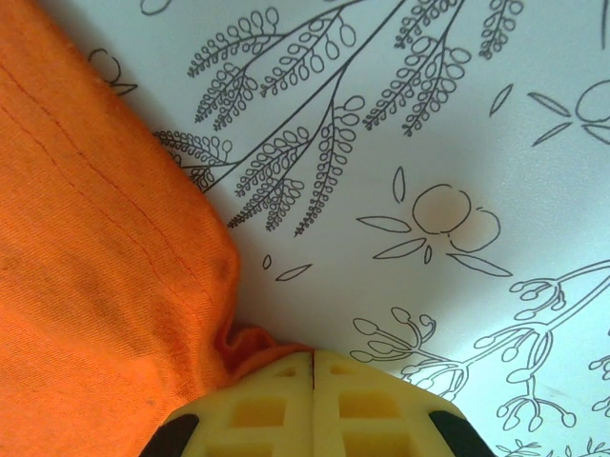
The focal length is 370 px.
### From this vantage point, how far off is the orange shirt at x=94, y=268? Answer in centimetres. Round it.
~8 centimeters.

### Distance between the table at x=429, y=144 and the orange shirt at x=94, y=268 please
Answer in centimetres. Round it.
~8 centimeters.

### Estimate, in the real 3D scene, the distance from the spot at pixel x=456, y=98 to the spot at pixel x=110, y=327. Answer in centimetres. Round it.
~9 centimeters.

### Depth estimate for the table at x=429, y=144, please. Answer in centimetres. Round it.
~6 centimeters.

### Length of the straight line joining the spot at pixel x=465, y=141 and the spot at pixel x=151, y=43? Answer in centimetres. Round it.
~6 centimeters.

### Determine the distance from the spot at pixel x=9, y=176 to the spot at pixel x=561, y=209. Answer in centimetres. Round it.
~11 centimeters.

